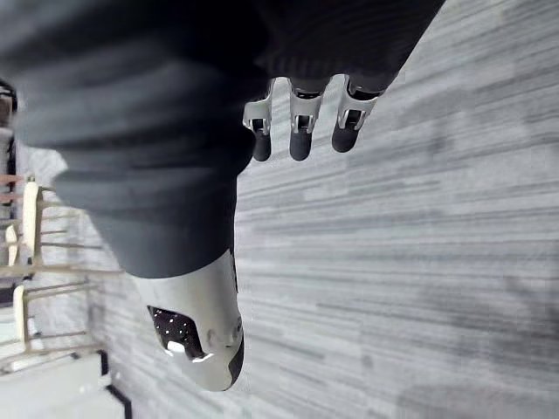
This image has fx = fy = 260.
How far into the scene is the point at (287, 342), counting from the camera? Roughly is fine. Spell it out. eight hundred twenty-five millimetres
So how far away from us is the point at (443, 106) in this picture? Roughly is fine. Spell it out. five hundred fifty-two millimetres
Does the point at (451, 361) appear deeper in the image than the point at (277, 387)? no
